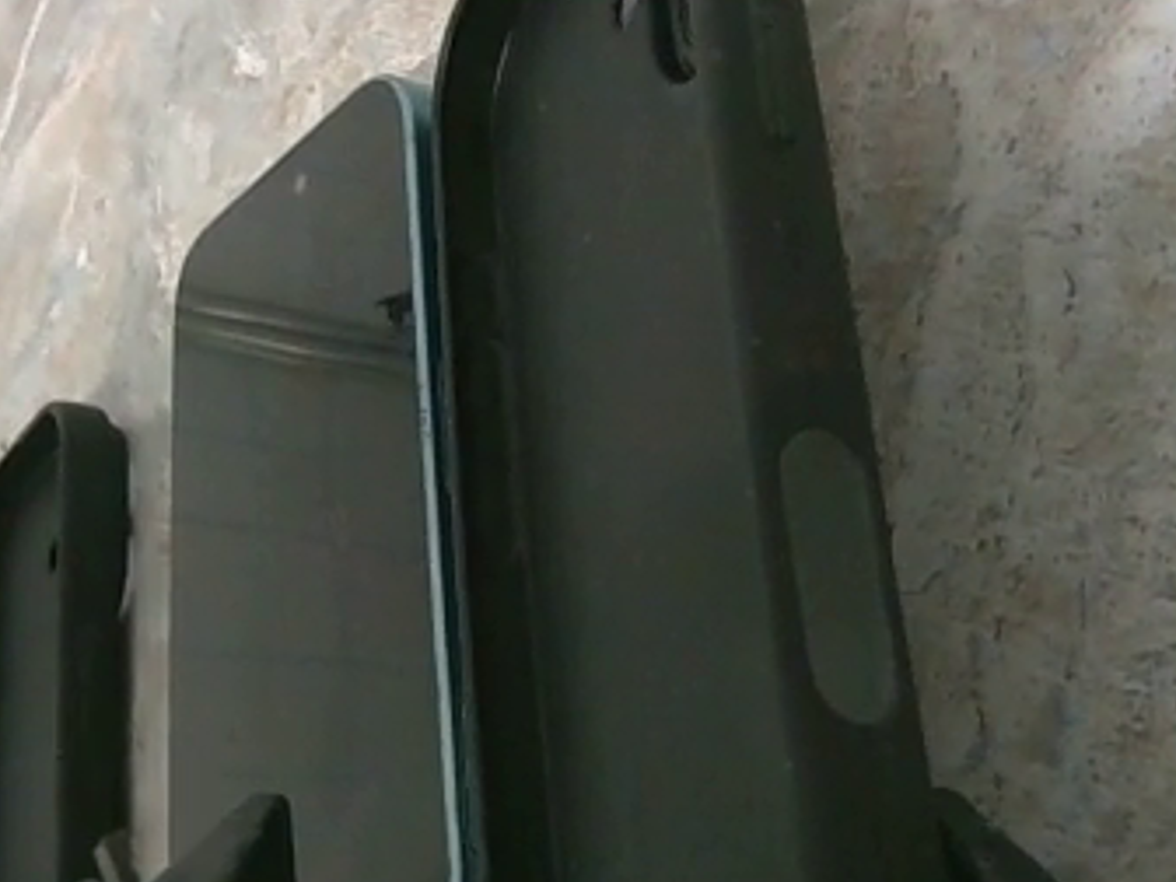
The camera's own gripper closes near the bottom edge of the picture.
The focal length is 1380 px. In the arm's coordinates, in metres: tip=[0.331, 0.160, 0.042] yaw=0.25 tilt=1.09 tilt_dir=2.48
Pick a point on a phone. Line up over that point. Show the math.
Phone: pixel (306, 582)
Going straight down, the gripper lands at: (756, 866)
Offset right in the image ≈ -0.084 m
Offset up in the image ≈ 0.033 m
Image right, in the arm's axes = (cos(yaw), sin(yaw)) = (cos(0.25), sin(0.25)) = (0.969, 0.247)
Image up, in the arm's axes = (-sin(yaw), cos(yaw)) = (-0.247, 0.969)
Move = offset right × image right + offset up × image up = -0.084 × (0.969, 0.247) + 0.033 × (-0.247, 0.969) = (-0.090, 0.011) m
Goal = tip + move = (0.331, 0.160) + (-0.090, 0.011) = (0.241, 0.171) m
Length of the move = √((-0.090)² + 0.011²) = 0.091 m
Lined up before moving (within 0.02 m)? 0.091 ≥ 0.02, so no
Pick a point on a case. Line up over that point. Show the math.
Case: pixel (663, 505)
Going straight down, the gripper lands at: (756, 866)
Offset right in the image ≈ -0.013 m
Offset up in the image ≈ 0.031 m
Image right, in the arm's axes = (cos(yaw), sin(yaw)) = (cos(0.25), sin(0.25)) = (0.969, 0.247)
Image up, in the arm's axes = (-sin(yaw), cos(yaw)) = (-0.247, 0.969)
Move = offset right × image right + offset up × image up = -0.013 × (0.969, 0.247) + 0.031 × (-0.247, 0.969) = (-0.020, 0.027) m
Goal = tip + move = (0.331, 0.160) + (-0.020, 0.027) = (0.311, 0.187) m
Length of the move = √((-0.020)² + 0.027²) = 0.034 m
Lined up before moving (within 0.02 m)? 0.034 ≥ 0.02, so no
